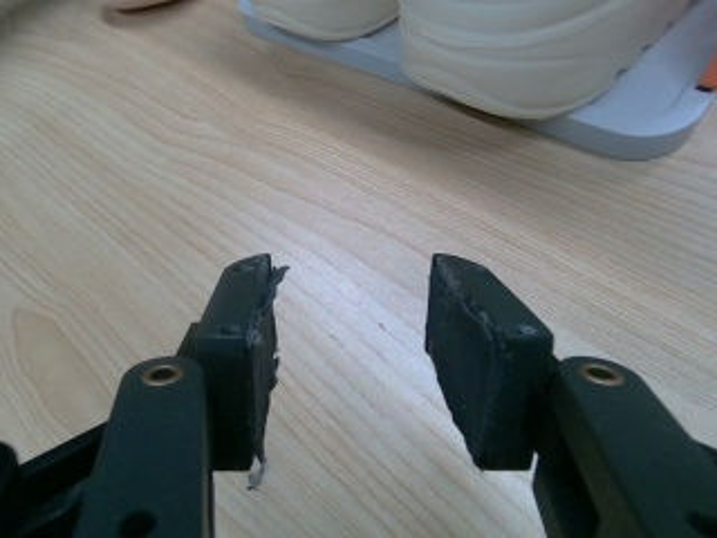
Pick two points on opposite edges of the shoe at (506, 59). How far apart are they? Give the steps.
Actual size: about 8.7 cm
Opposite edges: (402, 59), (635, 59)
Apparent size = 635 - 402 = 233 px
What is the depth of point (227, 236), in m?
0.214
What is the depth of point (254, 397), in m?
0.076
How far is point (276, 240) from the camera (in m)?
0.207
